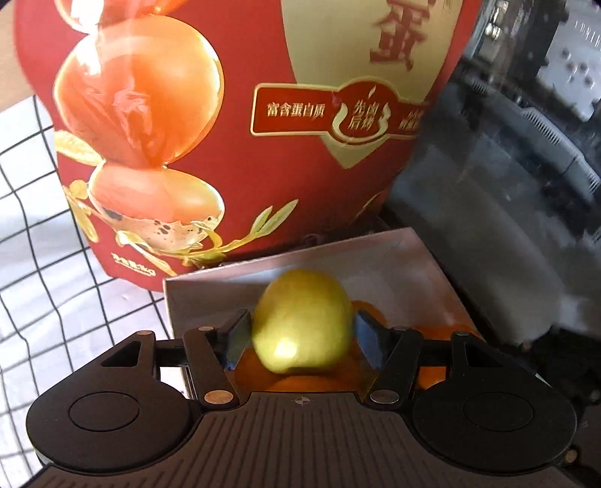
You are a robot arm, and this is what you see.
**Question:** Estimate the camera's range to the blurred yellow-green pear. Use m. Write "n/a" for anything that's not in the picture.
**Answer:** 0.121

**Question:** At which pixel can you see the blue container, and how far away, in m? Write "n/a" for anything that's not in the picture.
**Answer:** n/a

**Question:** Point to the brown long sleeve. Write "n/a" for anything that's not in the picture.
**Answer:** n/a

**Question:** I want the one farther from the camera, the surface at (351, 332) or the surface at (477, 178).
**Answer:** surface at (477, 178)

